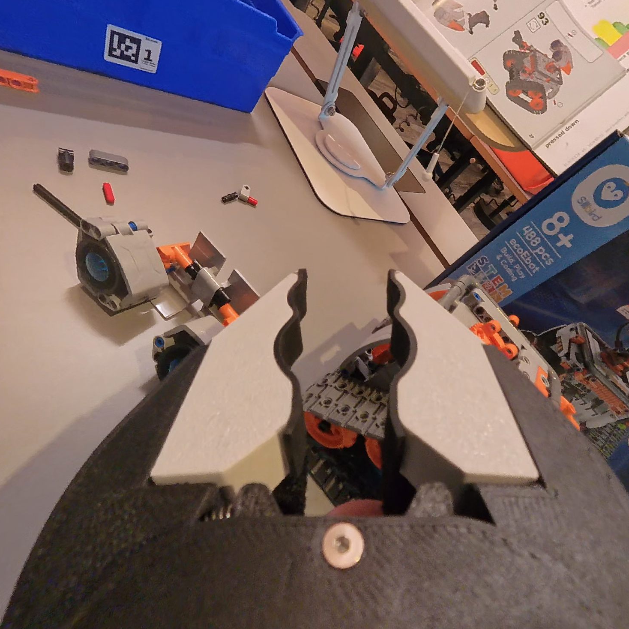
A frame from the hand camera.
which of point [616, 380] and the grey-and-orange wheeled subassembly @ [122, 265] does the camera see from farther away point [616, 380]
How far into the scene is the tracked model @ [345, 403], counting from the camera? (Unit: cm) about 19.7 cm
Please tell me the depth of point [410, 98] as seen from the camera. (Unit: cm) about 176.8 cm
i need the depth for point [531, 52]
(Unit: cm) about 30.9 cm
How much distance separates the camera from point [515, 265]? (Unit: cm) about 30.7 cm
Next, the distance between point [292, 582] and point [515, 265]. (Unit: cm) about 33.4 cm
